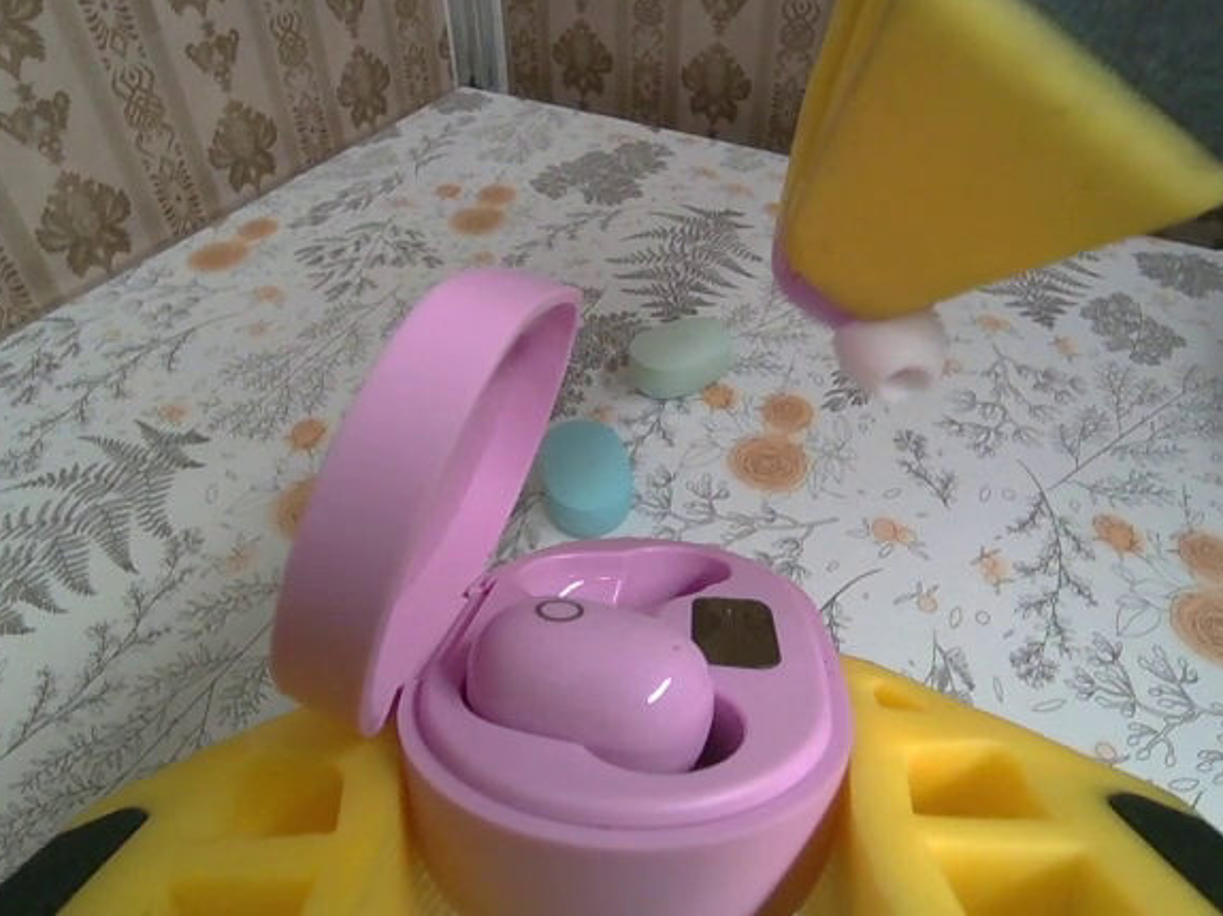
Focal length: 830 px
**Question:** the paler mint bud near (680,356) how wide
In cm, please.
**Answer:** ~4 cm.

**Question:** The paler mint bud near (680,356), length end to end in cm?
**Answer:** ~6 cm.

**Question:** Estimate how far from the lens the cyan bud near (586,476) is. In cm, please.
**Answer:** ~38 cm.

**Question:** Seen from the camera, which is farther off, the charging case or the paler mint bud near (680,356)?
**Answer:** The paler mint bud.

